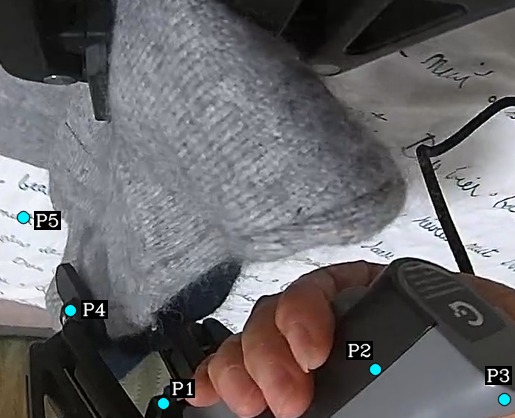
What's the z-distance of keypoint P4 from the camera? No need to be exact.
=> Approx. 24 centimetres
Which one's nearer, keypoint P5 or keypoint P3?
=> Keypoint P3
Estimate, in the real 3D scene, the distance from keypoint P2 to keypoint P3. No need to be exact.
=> Approx. 3 centimetres
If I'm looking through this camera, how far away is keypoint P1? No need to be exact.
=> Approx. 20 centimetres
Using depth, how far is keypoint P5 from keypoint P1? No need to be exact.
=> Approx. 31 centimetres
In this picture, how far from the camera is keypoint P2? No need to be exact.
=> Approx. 12 centimetres
